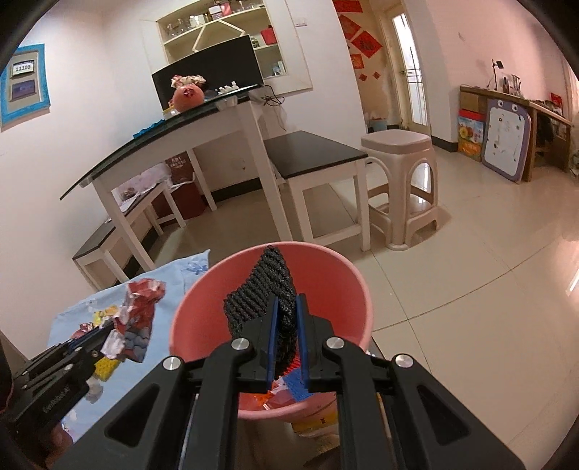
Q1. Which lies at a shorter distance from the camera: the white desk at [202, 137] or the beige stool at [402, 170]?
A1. In this photo, of the white desk at [202, 137] and the beige stool at [402, 170], the one closer to the camera is the white desk.

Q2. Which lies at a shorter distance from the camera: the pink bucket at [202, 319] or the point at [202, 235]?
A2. In this photo, of the pink bucket at [202, 319] and the point at [202, 235], the one closer to the camera is the pink bucket at [202, 319].

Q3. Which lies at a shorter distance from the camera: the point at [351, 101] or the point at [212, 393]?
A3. In this photo, of the point at [351, 101] and the point at [212, 393], the one closer to the camera is the point at [212, 393].

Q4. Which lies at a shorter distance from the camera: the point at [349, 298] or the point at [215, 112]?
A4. In this photo, of the point at [349, 298] and the point at [215, 112], the one closer to the camera is the point at [349, 298].

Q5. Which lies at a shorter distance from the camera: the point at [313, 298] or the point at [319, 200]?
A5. In this photo, of the point at [313, 298] and the point at [319, 200], the one closer to the camera is the point at [313, 298].

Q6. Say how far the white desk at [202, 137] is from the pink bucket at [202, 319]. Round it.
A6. The distance from the white desk at [202, 137] to the pink bucket at [202, 319] is 20 in.

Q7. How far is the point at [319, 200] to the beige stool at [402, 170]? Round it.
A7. The beige stool at [402, 170] lies at a distance from the point at [319, 200] of about 30 in.

